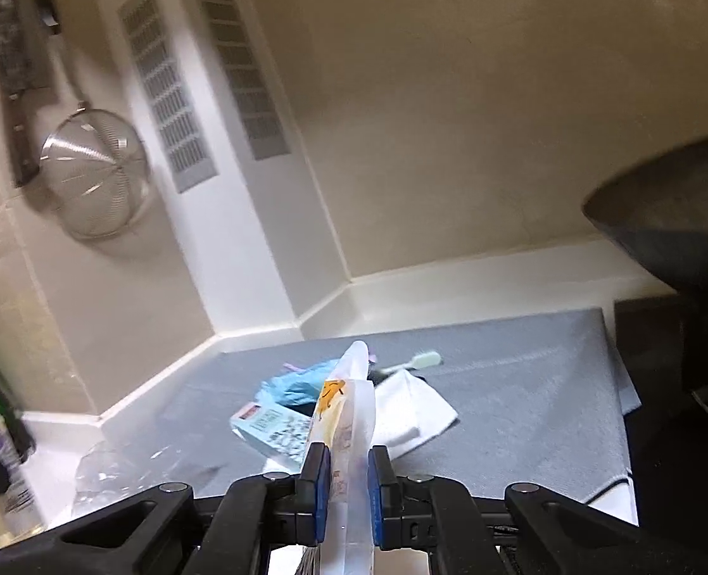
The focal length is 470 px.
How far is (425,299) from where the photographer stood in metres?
0.64

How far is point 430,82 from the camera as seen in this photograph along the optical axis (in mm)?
556

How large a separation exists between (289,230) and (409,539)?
55.0cm

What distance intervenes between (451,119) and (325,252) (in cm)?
25.1

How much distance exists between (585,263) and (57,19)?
75.3 cm

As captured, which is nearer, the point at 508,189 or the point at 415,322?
the point at 508,189

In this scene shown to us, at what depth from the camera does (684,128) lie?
435 mm

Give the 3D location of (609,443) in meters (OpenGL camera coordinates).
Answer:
(0.150, -0.087, -0.237)

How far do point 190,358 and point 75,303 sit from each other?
17.7 centimetres

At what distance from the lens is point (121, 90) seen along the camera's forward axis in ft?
1.89

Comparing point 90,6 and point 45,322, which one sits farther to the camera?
point 90,6

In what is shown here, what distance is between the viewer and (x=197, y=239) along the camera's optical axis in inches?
24.29

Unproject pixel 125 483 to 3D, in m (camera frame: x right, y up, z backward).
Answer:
(-0.224, -0.184, -0.393)

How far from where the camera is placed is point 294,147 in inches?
25.46

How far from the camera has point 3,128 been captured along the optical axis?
419 mm

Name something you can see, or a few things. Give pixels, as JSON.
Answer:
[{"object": "white drink pouch", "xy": [349, 422]}]

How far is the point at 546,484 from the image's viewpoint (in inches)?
9.25

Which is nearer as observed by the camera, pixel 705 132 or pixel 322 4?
pixel 705 132
